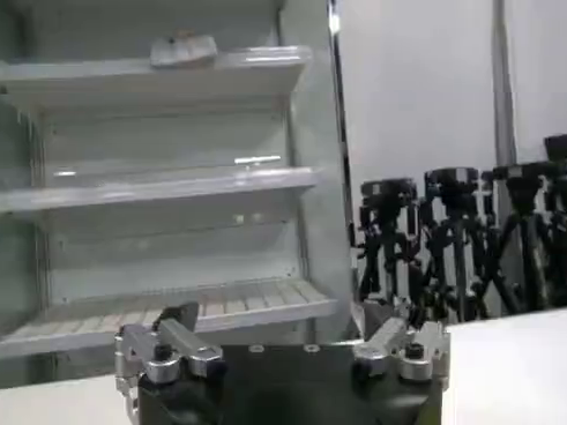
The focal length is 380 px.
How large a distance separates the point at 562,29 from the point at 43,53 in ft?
7.566

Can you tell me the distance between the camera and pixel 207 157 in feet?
4.616

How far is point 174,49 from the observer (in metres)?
1.004

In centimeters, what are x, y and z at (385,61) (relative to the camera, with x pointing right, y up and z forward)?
(44.5, 66.7, 172.9)

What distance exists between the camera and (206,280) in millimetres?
1356

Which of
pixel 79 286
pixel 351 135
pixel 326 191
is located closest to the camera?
pixel 326 191

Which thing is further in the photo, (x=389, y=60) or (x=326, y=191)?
(x=389, y=60)

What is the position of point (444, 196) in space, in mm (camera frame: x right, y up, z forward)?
(553, 54, 1366)

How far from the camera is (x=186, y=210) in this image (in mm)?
1350

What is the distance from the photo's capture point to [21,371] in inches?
44.72

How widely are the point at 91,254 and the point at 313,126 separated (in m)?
0.863

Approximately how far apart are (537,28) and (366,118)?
99.0cm

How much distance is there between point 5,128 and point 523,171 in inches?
67.72

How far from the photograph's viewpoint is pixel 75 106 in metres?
1.254

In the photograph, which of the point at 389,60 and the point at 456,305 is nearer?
the point at 456,305

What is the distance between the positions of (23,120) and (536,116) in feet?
7.214

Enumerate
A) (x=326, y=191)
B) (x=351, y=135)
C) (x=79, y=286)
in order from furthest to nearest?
1. (x=351, y=135)
2. (x=79, y=286)
3. (x=326, y=191)

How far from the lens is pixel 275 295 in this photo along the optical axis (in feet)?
3.885

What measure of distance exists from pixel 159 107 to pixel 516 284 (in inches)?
58.01

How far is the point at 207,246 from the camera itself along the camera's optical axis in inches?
53.49

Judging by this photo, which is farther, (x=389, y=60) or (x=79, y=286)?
(x=389, y=60)

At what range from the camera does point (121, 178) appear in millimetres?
1325

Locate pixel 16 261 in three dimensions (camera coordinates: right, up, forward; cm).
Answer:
(-84.0, -15.4, 112.8)
